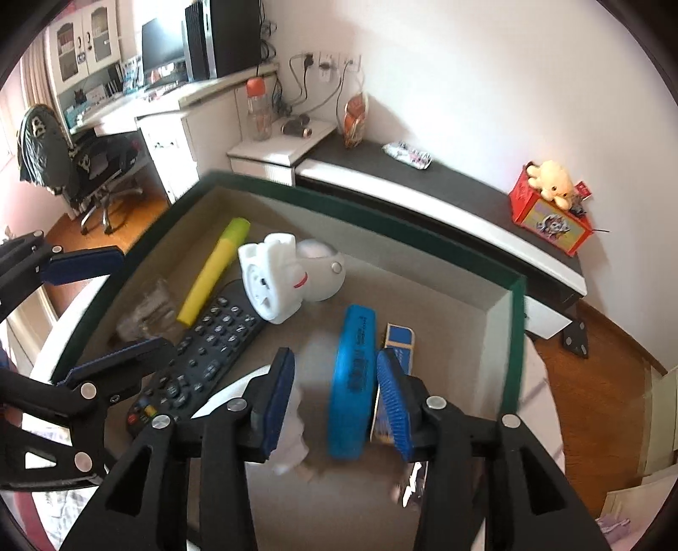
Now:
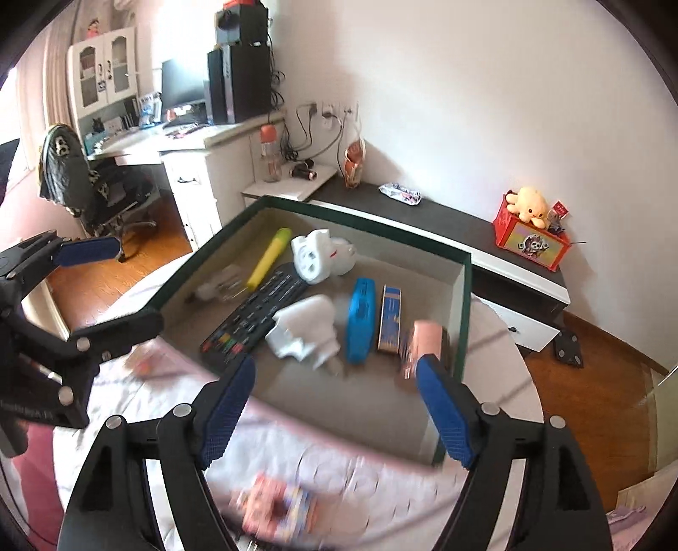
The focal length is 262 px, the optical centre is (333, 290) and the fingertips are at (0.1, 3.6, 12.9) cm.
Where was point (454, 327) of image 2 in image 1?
[489, 383]
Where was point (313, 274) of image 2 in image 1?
[270, 311]
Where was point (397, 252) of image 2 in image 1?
[410, 260]
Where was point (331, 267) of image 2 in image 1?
[301, 297]
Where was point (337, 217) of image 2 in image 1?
[317, 203]
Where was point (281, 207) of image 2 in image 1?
[238, 188]
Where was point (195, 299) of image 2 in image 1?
[119, 340]
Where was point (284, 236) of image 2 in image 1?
[237, 234]
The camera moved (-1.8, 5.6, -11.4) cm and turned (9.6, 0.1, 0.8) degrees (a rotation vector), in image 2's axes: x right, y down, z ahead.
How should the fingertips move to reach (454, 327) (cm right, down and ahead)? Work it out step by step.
Same point in image 1: (489, 383)
Lens distortion: too large to triangulate
Depth by eye ~ 23.9 cm
Right of the camera ~ 12.0 cm
Down from the camera ~ 3.7 cm
From the fingertips = (right, down, depth) - fingertips = (12.0, 3.7, 23.9) - (0.1, 3.6, 12.9) = (11.9, 0.1, 11.0) cm
Between the fingers? no
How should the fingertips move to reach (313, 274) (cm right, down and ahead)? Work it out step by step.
Same point in image 1: (270, 311)
Lens distortion: small
Corrected for the turn = (270, 311) rotated by (-9.6, -0.1, -0.8) degrees = (268, 357)
Shift in y = 357 - 274 = 83 px
Pixels from centre = 357 - 290 = 67 px
Depth = (focal length * move down - pixels from centre * move ahead) / shift = (262 * 5.6 - 67 * (-11.4)) / 83 = (1467.2 - (-763.8)) / 83 = 2231 / 83 = 26.9 cm
Right of the camera = (x - centre x) * depth / focal length = (313 - 333) * 26.9 / 262 = -2.1 cm
Down from the camera = (y - centre y) * depth / focal length = (274 - 290) * 26.9 / 262 = -1.6 cm
From the fingertips = (right, down, depth) - fingertips = (-2.1, -1.6, 26.9) - (0.1, 3.6, 12.9) = (-2.2, -5.2, 14.0) cm
Between the fingers? no
